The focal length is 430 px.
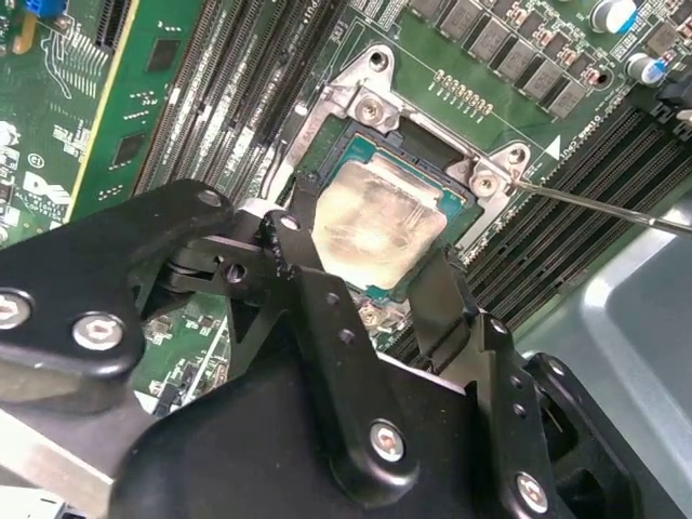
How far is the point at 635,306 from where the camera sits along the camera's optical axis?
0.513ft

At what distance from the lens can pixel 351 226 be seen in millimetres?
151

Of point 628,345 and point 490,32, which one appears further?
point 628,345

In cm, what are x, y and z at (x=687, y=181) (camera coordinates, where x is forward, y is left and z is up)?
(14.7, -11.9, 2.7)

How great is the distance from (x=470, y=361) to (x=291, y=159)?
3.37 inches

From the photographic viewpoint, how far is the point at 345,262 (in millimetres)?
159

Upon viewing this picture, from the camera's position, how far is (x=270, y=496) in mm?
54

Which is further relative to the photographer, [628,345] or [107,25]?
[628,345]

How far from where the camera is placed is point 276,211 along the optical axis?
4.62 inches

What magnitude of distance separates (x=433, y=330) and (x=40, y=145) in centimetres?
14.3

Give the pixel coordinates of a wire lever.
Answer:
[606, 207]

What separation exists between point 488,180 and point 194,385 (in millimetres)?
165

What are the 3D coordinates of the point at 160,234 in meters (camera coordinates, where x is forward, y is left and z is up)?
(0.084, 0.036, 0.005)

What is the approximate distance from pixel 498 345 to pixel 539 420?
1.06 inches

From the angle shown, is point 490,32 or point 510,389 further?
point 490,32

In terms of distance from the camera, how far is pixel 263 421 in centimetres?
6.3

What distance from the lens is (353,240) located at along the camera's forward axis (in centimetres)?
15.4

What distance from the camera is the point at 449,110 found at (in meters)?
0.135

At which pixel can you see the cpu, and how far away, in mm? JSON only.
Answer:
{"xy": [373, 222], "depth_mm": 150}
